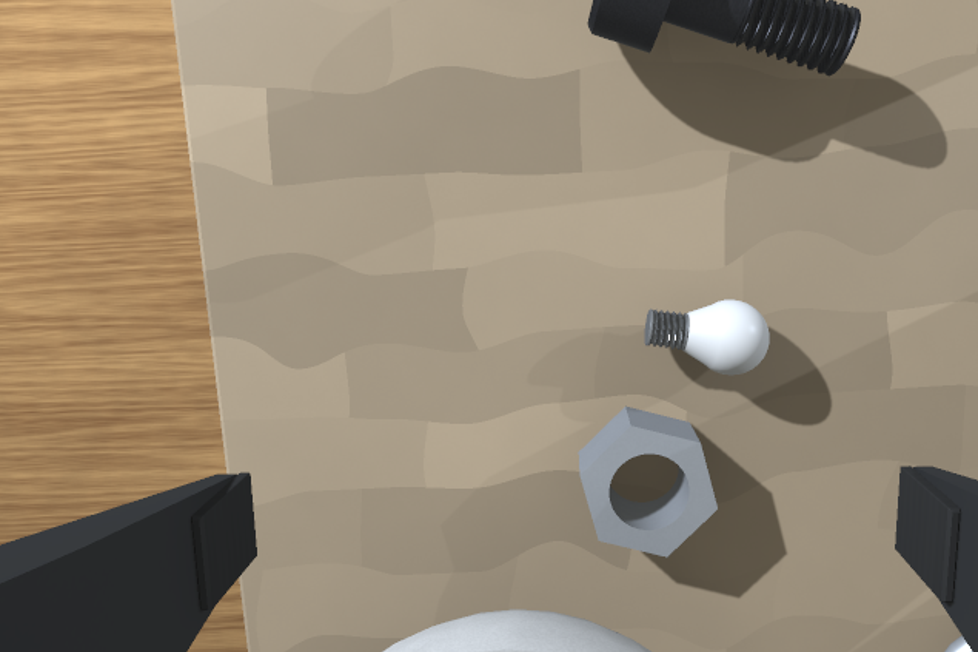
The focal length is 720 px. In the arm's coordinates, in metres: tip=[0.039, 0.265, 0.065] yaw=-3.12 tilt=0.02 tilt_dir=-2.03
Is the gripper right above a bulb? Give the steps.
Bulb: pixel (713, 335)
Going straight down, the gripper lands at: (570, 357)
Error right in the image ≈ 0.043 m
Error up in the image ≈ 0.011 m
Image right, in the arm's axes = (cos(yaw), sin(yaw)) = (cos(-3.12), sin(-3.12)) = (-1.000, -0.022)
Image up, in the arm's axes = (-sin(yaw), cos(yaw)) = (0.022, -1.000)
Move = error right * image right + error up * image up = 0.043 * (-1.000, -0.022) + 0.011 * (0.022, -1.000) = (-0.043, -0.012) m
New position = tip + move = (0.039, 0.265) + (-0.043, -0.012) = (-0.004, 0.253) m
Distance to move = sqrt((-0.043)^2 + (-0.012)^2) = 0.045 m
Lined up (within 0.02 m)? 0.045 >= 0.02, so no
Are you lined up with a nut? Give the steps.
Nut: pixel (656, 515)
Going straight down, the gripper lands at: (570, 357)
Error right in the image ≈ 0.028 m
Error up in the image ≈ -0.050 m
Image right, in the arm's axes = (cos(yaw), sin(yaw)) = (cos(-3.12), sin(-3.12)) = (-1.000, -0.022)
Image up, in the arm's axes = (-sin(yaw), cos(yaw)) = (0.022, -1.000)
Move = error right * image right + error up * image up = 0.028 * (-1.000, -0.022) + (-0.050) * (0.022, -1.000) = (-0.029, 0.049) m
New position = tip + move = (0.039, 0.265) + (-0.029, 0.049) = (0.010, 0.314) m
Distance to move = sqrt((-0.029)^2 + 0.049^2) = 0.057 m
Lined up (within 0.02 m)? 0.057 >= 0.02, so no
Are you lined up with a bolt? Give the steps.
Bolt: pixel (712, 0)
Going straight down, the gripper lands at: (570, 357)
Error right in the image ≈ 0.039 m
Error up in the image ≈ 0.105 m
Image right, in the arm's axes = (cos(yaw), sin(yaw)) = (cos(-3.12), sin(-3.12)) = (-1.000, -0.022)
Image up, in the arm's axes = (-sin(yaw), cos(yaw)) = (0.022, -1.000)
Move = error right * image right + error up * image up = 0.039 * (-1.000, -0.022) + 0.105 * (0.022, -1.000) = (-0.037, -0.106) m
New position = tip + move = (0.039, 0.265) + (-0.037, -0.106) = (0.002, 0.159) m
Distance to move = sqrt((-0.037)^2 + (-0.106)^2) = 0.112 m
Lined up (within 0.02 m)? 0.112 >= 0.02, so no
